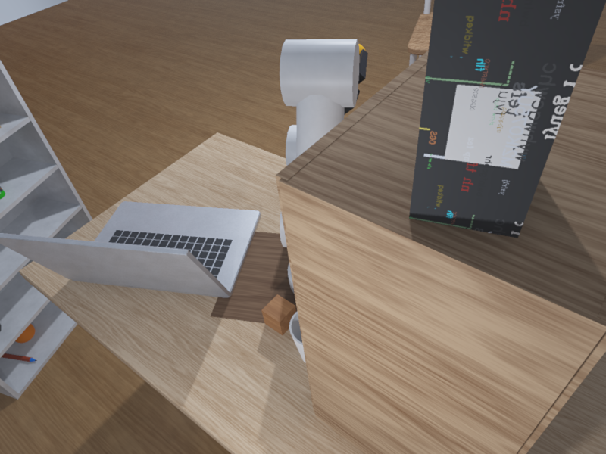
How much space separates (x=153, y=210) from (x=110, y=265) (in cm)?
27.5

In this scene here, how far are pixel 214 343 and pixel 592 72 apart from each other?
2.087 ft

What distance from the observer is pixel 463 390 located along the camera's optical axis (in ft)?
1.150

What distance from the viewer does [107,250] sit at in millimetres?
654

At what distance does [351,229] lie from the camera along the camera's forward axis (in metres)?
0.316

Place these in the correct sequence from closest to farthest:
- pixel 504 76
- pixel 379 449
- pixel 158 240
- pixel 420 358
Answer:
pixel 504 76
pixel 420 358
pixel 379 449
pixel 158 240

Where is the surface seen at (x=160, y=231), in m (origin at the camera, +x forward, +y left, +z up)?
(0.935, 0.301, -0.010)

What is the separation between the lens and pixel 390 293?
0.333 metres

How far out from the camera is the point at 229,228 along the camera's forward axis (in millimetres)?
926

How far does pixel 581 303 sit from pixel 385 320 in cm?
15.2

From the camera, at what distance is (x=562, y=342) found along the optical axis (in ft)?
0.833

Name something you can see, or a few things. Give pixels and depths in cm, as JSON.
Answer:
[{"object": "laptop", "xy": [152, 265], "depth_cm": 69.4}, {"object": "block", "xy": [279, 314], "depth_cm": 72.8}]

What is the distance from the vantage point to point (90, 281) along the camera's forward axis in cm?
85.5

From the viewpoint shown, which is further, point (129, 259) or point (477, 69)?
point (129, 259)

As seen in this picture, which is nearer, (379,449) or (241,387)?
(379,449)

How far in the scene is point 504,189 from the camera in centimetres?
25.4

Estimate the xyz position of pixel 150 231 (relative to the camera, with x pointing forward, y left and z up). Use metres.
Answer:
(0.940, 0.325, -0.009)

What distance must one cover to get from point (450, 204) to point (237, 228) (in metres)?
0.688
